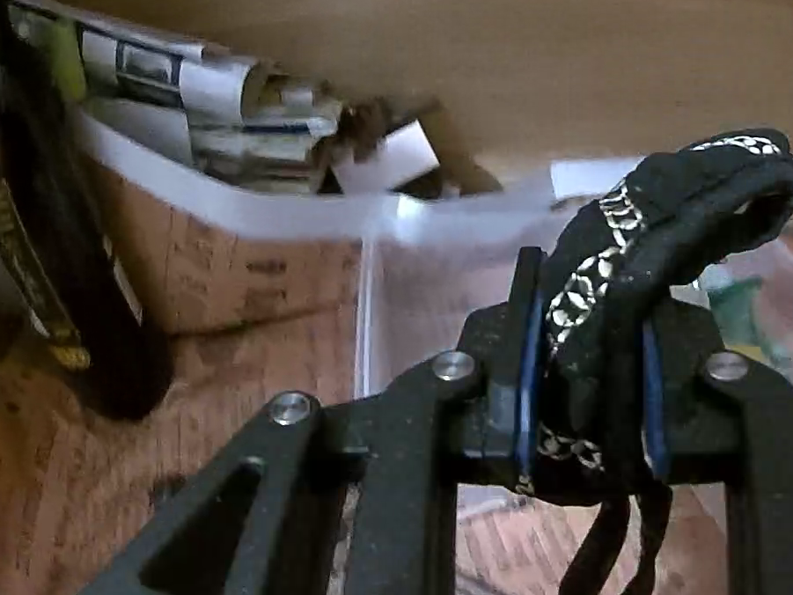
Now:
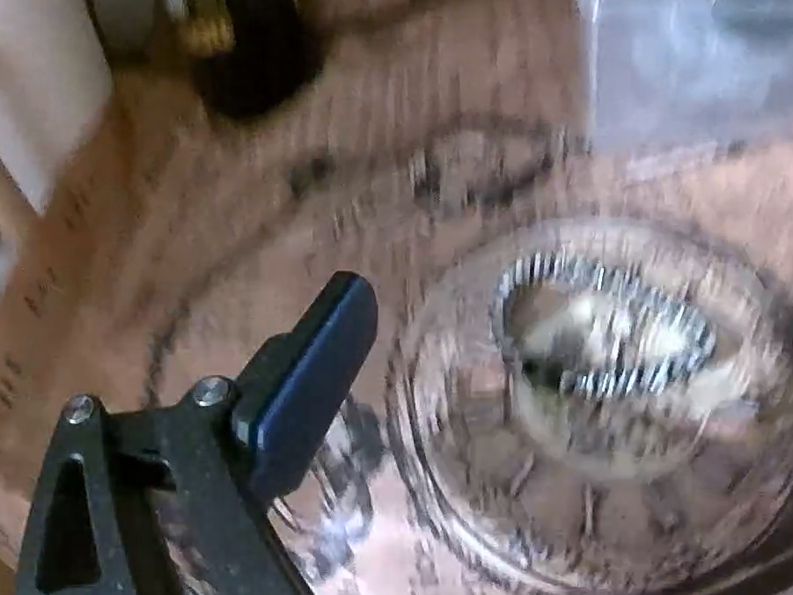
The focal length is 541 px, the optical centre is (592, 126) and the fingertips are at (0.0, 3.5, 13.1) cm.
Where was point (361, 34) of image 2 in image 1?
[202, 345]
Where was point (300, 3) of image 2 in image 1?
[146, 318]
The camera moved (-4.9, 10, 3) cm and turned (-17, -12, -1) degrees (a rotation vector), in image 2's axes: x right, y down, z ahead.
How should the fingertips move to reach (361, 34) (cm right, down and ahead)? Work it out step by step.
Match in image 1: (202, 345)
Lens distortion: too large to triangulate
Depth by eye ≈ 29.1 cm
Right of the camera ≈ -13.5 cm
Down from the camera ≈ -5.4 cm
Offset = (right, down, depth) - fingertips = (-13.5, -5.4, 29.1) - (0.0, 3.5, 13.1) = (-13.5, -8.9, 16.0) cm
Between the fingers? no
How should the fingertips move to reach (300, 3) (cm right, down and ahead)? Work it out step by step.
Match in image 1: (146, 318)
Lens distortion: too large to triangulate
Depth by eye ≈ 27.9 cm
Right of the camera ≈ -17.2 cm
Down from the camera ≈ -7.2 cm
Offset = (right, down, depth) - fingertips = (-17.2, -7.2, 27.9) - (0.0, 3.5, 13.1) = (-17.2, -10.7, 14.8) cm
Between the fingers? no
